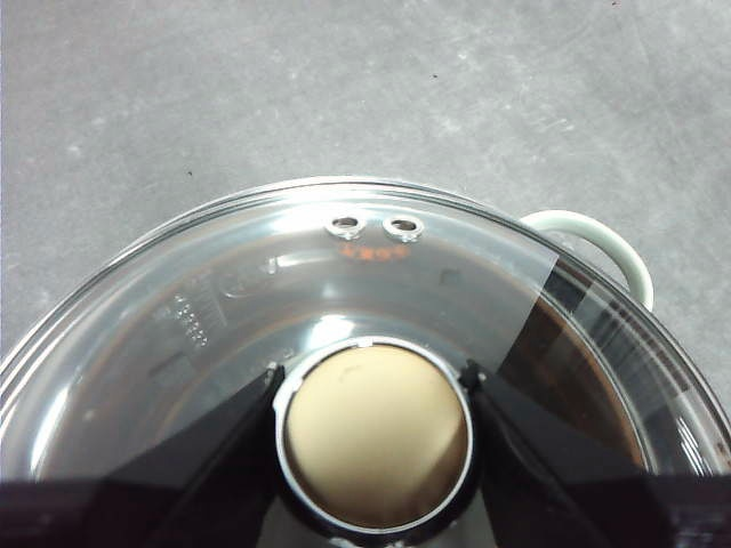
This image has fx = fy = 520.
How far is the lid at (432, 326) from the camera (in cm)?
17.6
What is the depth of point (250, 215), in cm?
19.3
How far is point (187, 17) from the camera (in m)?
0.482
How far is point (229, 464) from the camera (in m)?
0.089
